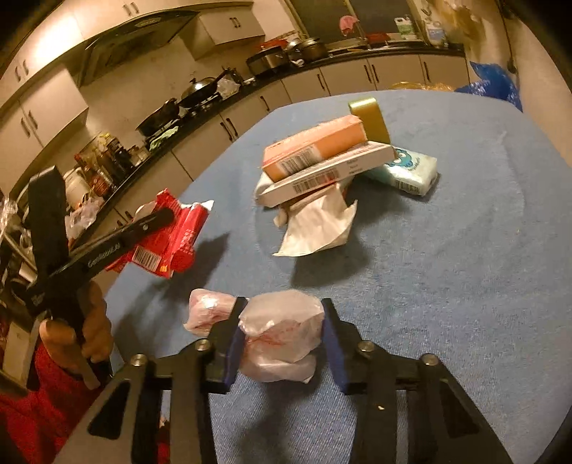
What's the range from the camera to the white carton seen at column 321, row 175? 15.4 centimetres
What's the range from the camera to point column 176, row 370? 6.1 centimetres
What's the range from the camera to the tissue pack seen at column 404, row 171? 16.7 centimetres
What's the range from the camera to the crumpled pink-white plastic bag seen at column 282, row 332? 9.7 centimetres
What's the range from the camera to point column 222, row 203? 29.6 centimetres
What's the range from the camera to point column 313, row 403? 10.3 centimetres
